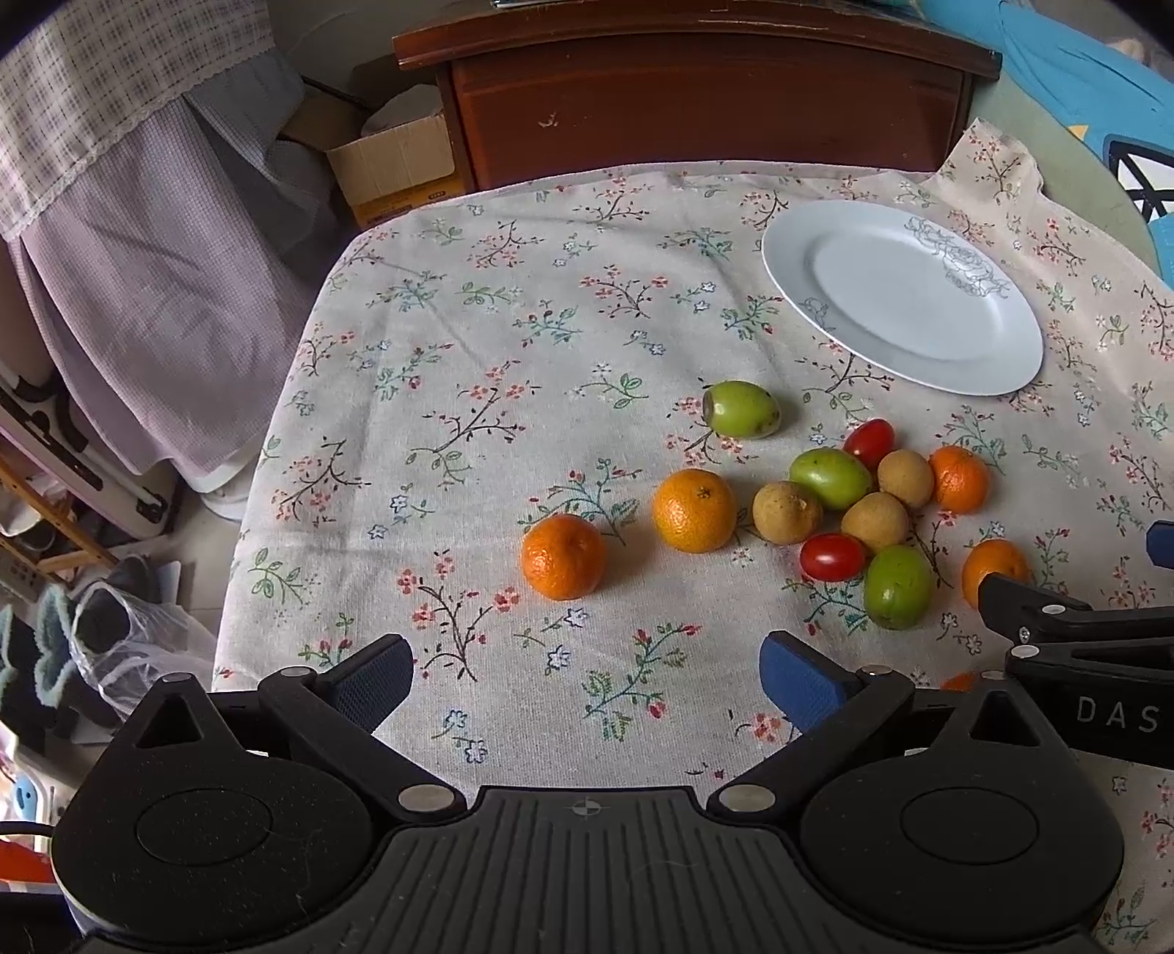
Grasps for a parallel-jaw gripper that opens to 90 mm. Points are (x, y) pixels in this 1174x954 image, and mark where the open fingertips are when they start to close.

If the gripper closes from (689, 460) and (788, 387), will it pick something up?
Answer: Yes

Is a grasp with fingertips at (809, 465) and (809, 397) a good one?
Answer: No

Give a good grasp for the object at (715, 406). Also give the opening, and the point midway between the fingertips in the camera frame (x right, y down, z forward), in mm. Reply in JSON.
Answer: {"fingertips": [[718, 473], [757, 374]], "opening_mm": 66, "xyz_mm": [71, -41, 249]}

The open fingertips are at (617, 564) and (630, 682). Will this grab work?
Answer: No

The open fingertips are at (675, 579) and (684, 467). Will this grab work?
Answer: Yes

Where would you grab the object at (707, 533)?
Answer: [[685, 605], [701, 449]]

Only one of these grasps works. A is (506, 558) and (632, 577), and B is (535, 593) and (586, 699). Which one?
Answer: A

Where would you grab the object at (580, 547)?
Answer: [[503, 589], [634, 546]]

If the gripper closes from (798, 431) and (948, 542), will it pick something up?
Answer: Yes

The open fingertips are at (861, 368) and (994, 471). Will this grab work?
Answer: No

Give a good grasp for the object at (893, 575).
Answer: [[796, 429], [945, 551]]

